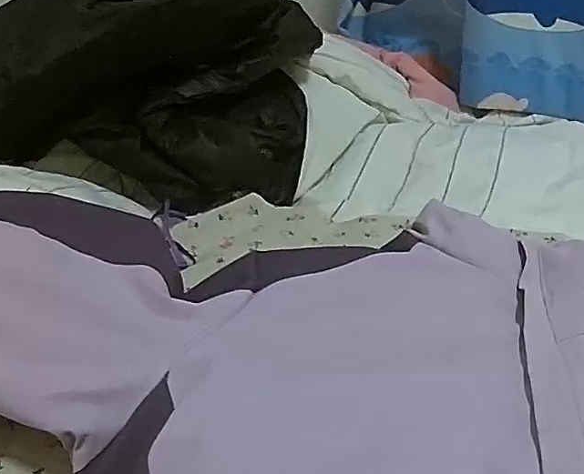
**Question:** camera to the spot at 488,60 distance pls
**Answer:** 0.876 m

**Question:** When you look at this picture and think about how far things are from the camera, which would you say is nearer, the lilac jacket at 389,426 or the spot at 235,9?
**Answer:** the lilac jacket at 389,426

**Question:** Would you say the spot at 104,296 sits under 0.8 m away from the camera? Yes or no?
**Answer:** yes

**Question:** I need the actual distance from the spot at 488,60 to the lilac jacket at 389,426, not the on-screen one.
**Answer:** 0.781 m

**Question:** Is the spot at 509,332 nearer to the point the photo was taken from than the spot at 25,336? Yes or no?
**Answer:** no

**Question:** Is the separation between the spot at 261,145 and the camera under 2 m? Yes or no?
**Answer:** yes

**Question:** Give the depth of the spot at 153,124 relative to the camera.
**Answer:** 0.614 m

**Question:** How much distance lies between the spot at 261,145 and the spot at 104,296, point to point?
**Answer:** 0.359 m

